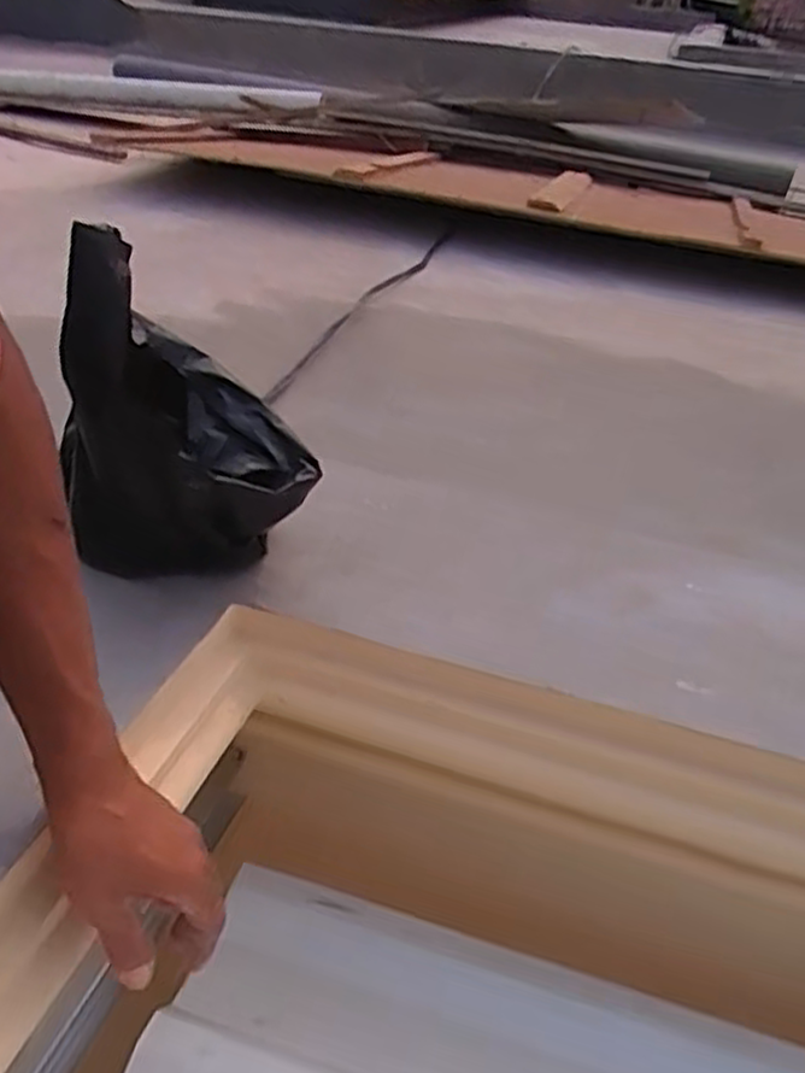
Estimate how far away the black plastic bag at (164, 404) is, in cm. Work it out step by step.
Opposite edges: (71, 229), (305, 500)
Actual span ≈ 25.7 cm
Span in pixels = sqrt((305 - 71)^2 + (500 - 229)^2) = 358 px
Focal length ≈ 850 px
Depth = focal length * actual span / span in pixels = 850 * 25.7 / 358 = 61.0 cm
